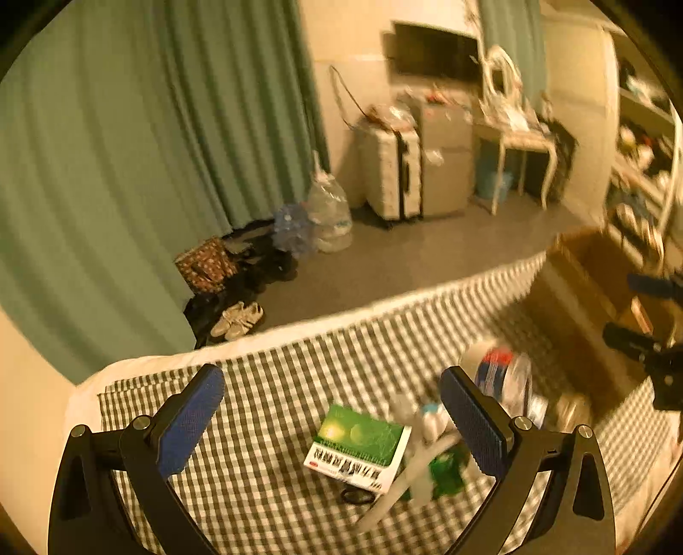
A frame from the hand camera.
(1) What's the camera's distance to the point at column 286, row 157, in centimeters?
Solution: 162.3 cm or so.
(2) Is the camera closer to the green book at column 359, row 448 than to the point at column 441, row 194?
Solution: yes
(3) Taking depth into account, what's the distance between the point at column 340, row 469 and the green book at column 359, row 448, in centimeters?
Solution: The distance is about 2.9 cm.
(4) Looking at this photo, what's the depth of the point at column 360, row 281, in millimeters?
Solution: About 1362 mm.
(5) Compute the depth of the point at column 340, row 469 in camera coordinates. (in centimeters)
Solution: Depth: 21.2 cm.
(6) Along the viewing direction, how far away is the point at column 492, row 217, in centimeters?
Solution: Looks like 165.1 cm.
